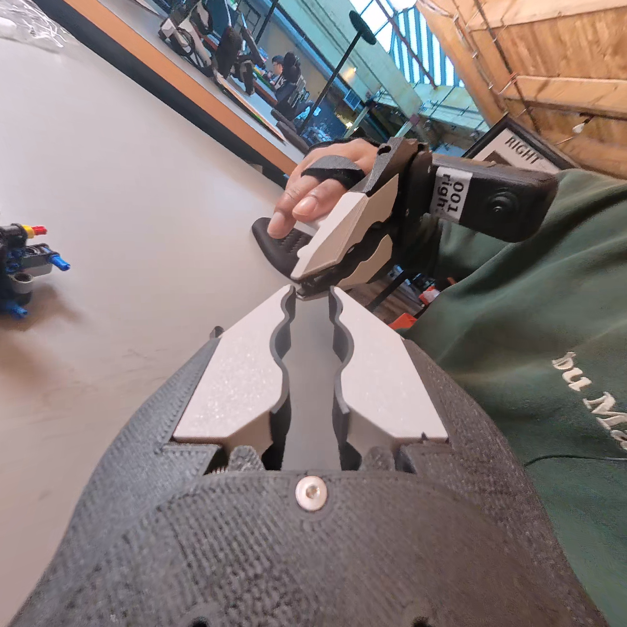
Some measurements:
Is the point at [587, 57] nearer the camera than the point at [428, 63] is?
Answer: Yes
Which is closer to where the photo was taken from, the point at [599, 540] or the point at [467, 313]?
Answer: The point at [599, 540]
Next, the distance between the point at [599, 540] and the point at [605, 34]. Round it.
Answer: 5.04 m
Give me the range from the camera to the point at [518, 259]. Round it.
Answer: 0.28 m
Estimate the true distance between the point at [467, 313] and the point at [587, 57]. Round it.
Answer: 5.21 m
